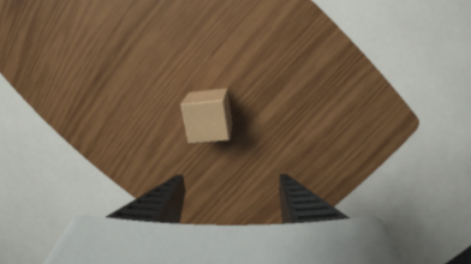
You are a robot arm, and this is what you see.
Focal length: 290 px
TCP delta to the surface at (189,59):
1.7 inches to the left, then 1.2 inches up, then 5.3 inches forward
range to the block at (207,115) from gripper tips:
4.0 inches
L/R of the surface at (368,185) w.r.t. gripper:
right
gripper advance to level with the surface at (198,222):
5.0 inches
jaw alignment to the surface at (198,222):
2.0 inches to the left, then 6.0 inches down
end effector to the surface at (368,185) axial:
5.0 inches
